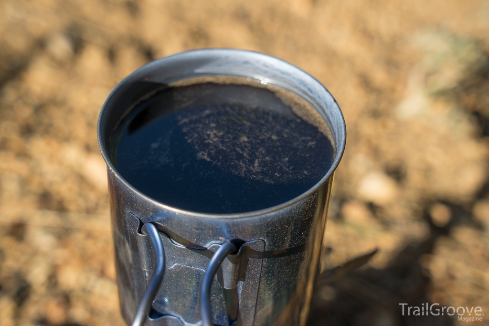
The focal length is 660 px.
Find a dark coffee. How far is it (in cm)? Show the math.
Position in the image: (221, 147)
Endpoints: (110, 147), (331, 149)
Apparent size = √((331 - 110)² + (149 - 147)²) = 221 px
Physical size ≈ 8.6 cm
Depth = focal length · physical size / apparent size = 660 · 8.6 / 221 = 25.7 cm
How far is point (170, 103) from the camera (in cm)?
27.4
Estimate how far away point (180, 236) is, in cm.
22.6
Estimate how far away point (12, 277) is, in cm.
36.7
